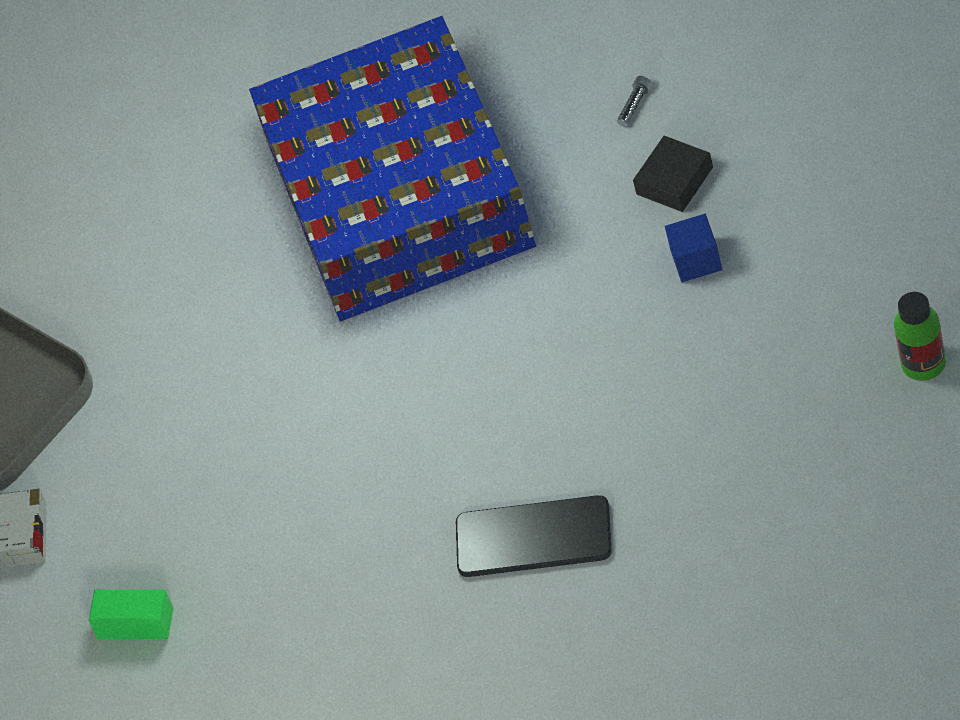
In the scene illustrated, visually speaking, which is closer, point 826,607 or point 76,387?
point 826,607

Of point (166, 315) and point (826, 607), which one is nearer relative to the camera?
point (826, 607)

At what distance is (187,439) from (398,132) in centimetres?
37.8

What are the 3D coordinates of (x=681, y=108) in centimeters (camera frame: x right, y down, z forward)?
(20.7, -25.9, 466.8)

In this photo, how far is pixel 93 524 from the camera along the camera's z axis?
4498 millimetres

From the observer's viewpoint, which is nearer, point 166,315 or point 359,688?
point 359,688

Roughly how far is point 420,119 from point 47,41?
0.50 metres

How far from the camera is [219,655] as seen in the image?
4.38 m

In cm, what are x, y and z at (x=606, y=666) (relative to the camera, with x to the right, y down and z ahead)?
(12.0, 29.0, 429.5)

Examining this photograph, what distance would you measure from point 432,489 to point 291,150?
399 mm

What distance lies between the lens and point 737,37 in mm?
4709

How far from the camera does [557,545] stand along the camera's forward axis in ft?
14.35

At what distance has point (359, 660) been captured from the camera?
4349 millimetres

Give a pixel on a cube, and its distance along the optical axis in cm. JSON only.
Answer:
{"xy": [693, 247], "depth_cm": 450.8}

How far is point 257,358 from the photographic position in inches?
180.32

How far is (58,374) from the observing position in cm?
461.0

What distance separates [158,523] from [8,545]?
0.15 metres

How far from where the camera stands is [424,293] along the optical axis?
459.0 centimetres

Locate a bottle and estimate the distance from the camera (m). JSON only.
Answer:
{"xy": [919, 337], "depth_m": 4.363}
